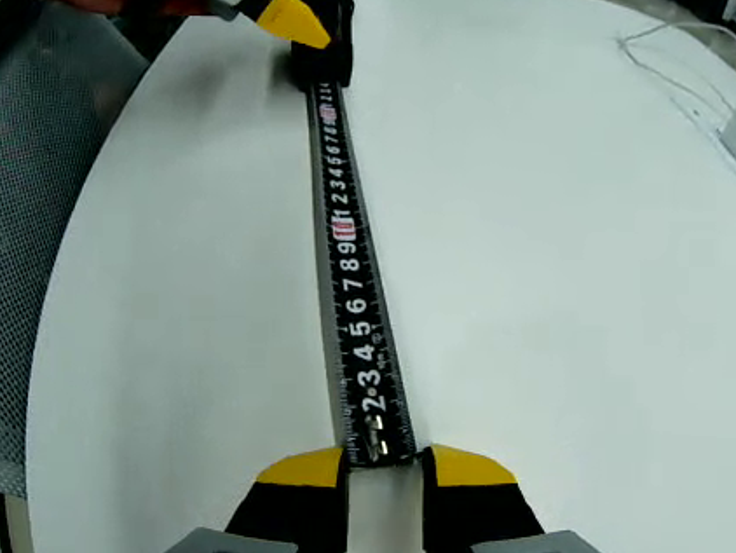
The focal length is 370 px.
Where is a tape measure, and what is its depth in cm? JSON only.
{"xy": [365, 374], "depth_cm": 12.9}
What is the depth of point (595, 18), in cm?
41.3
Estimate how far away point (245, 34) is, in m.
0.311
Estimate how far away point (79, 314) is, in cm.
14.9
